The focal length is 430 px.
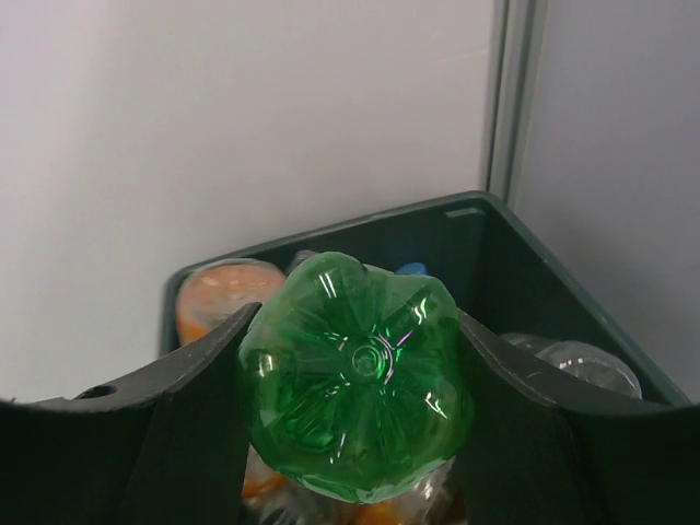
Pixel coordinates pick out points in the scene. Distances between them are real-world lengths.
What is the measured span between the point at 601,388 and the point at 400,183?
1.263 feet

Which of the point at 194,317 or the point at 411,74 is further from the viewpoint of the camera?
the point at 411,74

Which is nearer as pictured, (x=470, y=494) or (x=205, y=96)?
(x=470, y=494)

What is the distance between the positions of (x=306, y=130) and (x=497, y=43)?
0.190 m

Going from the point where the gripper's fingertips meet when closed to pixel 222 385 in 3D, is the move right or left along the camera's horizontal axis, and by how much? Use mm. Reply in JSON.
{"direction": "left", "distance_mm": 30}

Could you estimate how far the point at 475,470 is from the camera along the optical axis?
105 mm

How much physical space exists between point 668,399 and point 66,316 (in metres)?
0.499

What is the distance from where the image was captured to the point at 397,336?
0.113m

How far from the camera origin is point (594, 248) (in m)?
0.379

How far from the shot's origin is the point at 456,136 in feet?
1.421

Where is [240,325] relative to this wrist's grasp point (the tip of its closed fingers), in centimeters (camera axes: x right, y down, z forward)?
(-3.1, 0.0, -2.8)

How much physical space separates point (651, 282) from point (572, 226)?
90mm

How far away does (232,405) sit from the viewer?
4.28 inches

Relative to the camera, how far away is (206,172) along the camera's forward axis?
374 mm

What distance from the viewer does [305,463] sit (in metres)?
0.103

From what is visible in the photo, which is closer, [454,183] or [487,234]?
[487,234]

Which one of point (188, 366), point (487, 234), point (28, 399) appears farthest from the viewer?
point (28, 399)

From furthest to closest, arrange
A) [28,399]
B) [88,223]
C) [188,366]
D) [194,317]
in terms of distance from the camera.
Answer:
[28,399] > [88,223] > [194,317] > [188,366]

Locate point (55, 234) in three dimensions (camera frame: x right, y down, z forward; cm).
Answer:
(-25.9, -2.7, 36.5)

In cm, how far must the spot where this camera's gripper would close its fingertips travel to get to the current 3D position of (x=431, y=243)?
29.9

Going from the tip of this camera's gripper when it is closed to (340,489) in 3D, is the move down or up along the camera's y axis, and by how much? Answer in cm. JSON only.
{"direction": "down", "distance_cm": 3.8}

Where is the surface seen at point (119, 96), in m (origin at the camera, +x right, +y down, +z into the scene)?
(-0.176, -0.127, 0.317)

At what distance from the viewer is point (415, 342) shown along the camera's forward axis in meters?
0.113

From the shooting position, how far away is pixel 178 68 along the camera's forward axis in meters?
0.319

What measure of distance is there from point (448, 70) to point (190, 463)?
1.290ft

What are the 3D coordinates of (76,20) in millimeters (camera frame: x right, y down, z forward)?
(-186, -164, 283)

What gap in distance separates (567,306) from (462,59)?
23.7cm
